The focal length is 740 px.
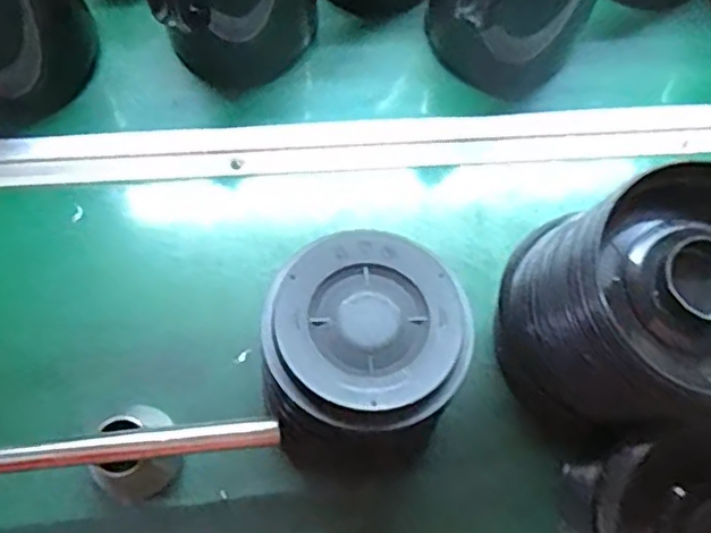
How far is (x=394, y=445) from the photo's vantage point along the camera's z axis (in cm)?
51.7

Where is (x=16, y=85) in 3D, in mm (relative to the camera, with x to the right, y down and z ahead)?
(-285, -152, 609)

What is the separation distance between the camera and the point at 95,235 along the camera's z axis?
1.875 ft

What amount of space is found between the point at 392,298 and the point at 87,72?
365 millimetres

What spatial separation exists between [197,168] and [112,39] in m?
0.15

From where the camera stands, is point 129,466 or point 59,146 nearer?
point 129,466

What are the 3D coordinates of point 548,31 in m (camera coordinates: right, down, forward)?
(0.153, -0.188, 0.587)

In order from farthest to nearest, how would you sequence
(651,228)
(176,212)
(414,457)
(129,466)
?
(176,212), (414,457), (129,466), (651,228)

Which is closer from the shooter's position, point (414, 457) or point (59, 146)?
point (414, 457)

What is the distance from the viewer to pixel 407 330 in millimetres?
430

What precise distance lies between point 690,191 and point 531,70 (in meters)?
0.27

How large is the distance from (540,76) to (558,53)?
25 millimetres

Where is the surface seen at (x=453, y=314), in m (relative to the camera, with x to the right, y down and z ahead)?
(0.056, 0.028, 0.431)

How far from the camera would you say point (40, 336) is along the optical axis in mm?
547

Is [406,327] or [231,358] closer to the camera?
[406,327]

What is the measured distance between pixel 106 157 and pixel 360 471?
12.43 inches

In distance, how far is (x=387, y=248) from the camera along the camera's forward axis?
444mm

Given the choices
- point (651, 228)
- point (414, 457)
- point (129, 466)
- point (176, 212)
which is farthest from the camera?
point (176, 212)

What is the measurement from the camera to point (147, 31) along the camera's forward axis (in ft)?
2.03

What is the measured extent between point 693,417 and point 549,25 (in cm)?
31.9

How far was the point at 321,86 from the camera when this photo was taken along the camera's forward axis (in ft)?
2.09

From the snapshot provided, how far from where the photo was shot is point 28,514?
499 mm

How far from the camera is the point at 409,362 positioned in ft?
1.37
